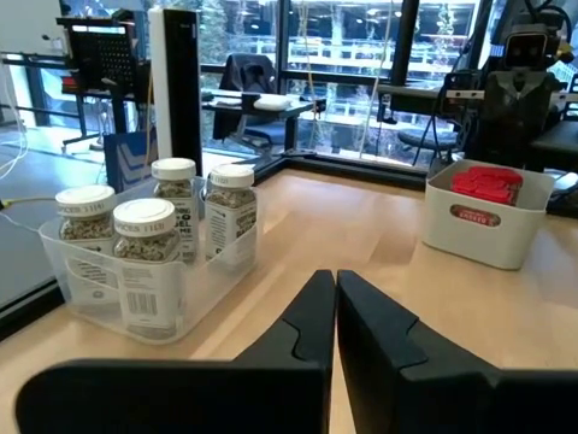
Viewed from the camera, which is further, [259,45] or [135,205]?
[259,45]

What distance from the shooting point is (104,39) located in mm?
2240

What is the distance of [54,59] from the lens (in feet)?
12.851

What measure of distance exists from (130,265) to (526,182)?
56.1cm

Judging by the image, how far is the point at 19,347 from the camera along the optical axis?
30.7 centimetres

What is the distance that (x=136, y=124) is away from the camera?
9.126ft

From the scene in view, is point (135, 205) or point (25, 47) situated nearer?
point (135, 205)

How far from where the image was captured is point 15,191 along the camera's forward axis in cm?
295.0

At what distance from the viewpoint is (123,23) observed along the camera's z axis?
7.083ft

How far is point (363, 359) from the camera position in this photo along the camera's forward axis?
76 mm

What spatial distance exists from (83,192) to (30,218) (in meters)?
2.680

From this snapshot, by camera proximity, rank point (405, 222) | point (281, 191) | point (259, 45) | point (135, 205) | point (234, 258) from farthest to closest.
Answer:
point (259, 45)
point (281, 191)
point (405, 222)
point (234, 258)
point (135, 205)

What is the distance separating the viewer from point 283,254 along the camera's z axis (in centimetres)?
47.3

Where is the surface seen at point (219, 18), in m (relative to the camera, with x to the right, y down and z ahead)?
(-0.632, -1.801, 3.547)

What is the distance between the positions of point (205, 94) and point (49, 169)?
1.988 meters

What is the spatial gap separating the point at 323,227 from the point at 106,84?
2268 mm

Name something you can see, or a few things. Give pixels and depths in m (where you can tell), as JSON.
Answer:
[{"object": "light bin", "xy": [490, 235], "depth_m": 0.460}, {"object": "clear tray", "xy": [92, 283]}]

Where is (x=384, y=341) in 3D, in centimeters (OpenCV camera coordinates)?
(1.6, 2.1, 6.6)
